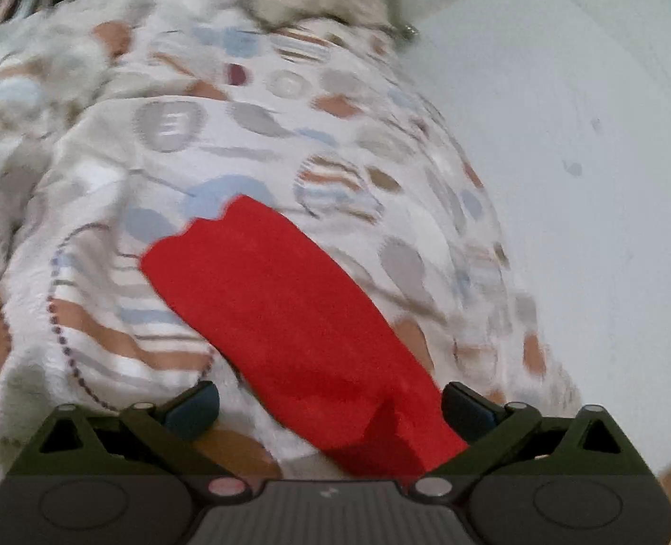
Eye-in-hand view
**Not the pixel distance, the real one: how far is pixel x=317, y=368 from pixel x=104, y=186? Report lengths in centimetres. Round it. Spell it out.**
Fourteen centimetres.

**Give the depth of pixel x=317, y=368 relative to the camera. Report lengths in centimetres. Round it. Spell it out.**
Sixteen centimetres.

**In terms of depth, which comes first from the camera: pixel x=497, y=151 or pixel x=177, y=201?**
Pixel x=177, y=201.

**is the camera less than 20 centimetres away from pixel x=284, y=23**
Nope.

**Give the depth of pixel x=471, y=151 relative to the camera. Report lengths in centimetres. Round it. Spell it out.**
One hundred thirty-one centimetres.

